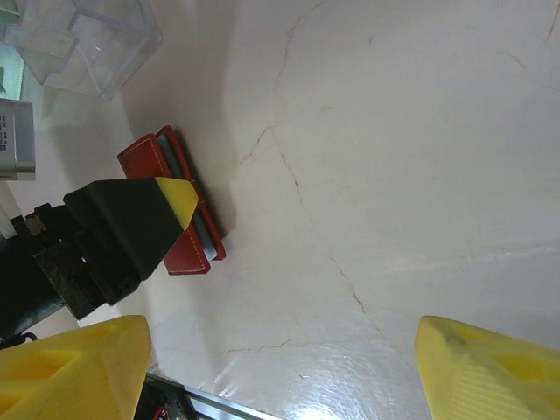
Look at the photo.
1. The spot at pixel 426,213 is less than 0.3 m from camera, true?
Yep
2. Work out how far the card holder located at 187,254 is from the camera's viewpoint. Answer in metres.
Depth: 0.253 m.
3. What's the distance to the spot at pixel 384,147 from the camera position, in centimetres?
The camera is 15.4 cm from the spot at pixel 384,147.
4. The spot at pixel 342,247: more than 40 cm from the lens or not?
Nope
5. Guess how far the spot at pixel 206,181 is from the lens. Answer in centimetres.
Depth: 24.7 cm.
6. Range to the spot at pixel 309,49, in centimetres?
16.0 cm from the camera.
